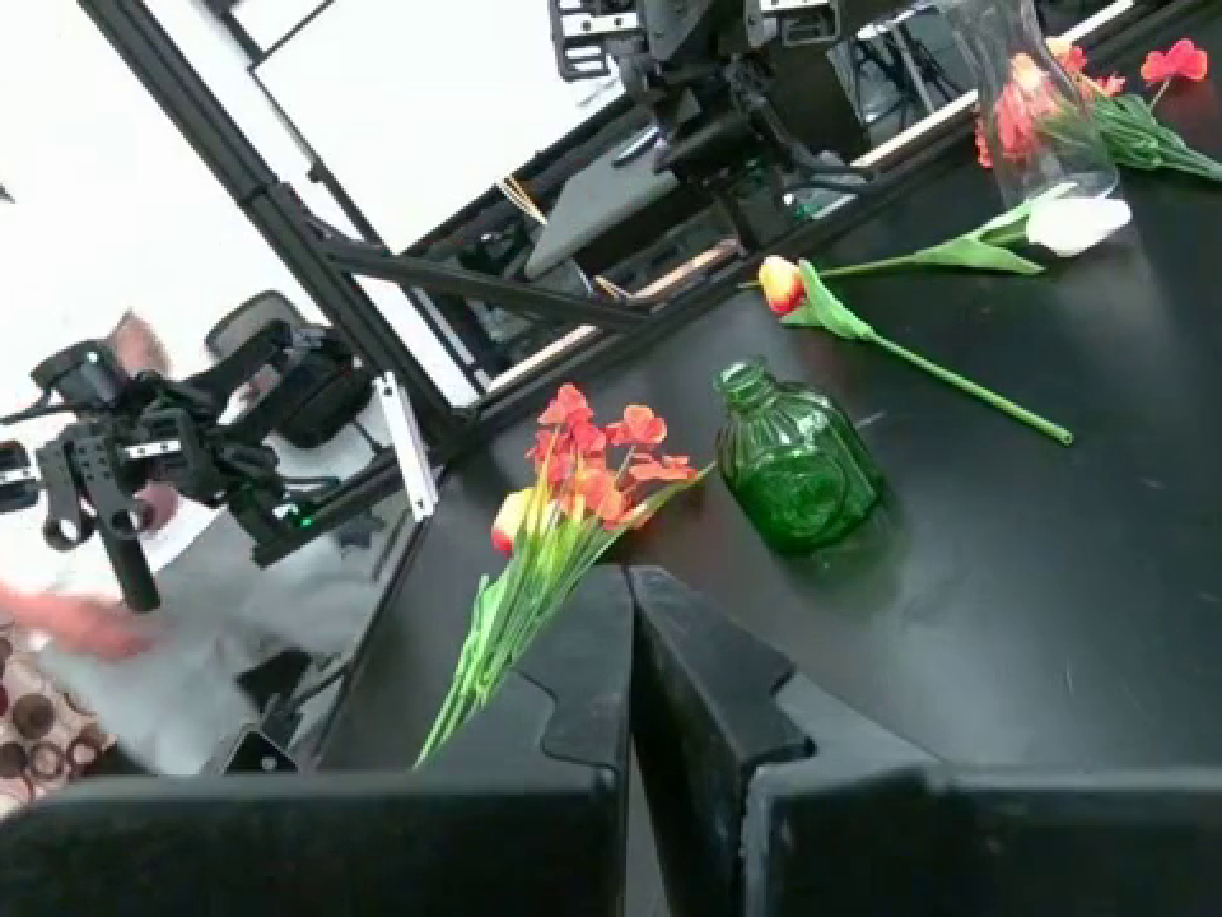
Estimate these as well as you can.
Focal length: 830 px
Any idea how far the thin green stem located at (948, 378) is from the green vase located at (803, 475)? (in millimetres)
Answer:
117
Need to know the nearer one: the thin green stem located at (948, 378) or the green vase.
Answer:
green vase
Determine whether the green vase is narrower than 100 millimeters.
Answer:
Yep
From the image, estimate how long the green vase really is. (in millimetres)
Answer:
92
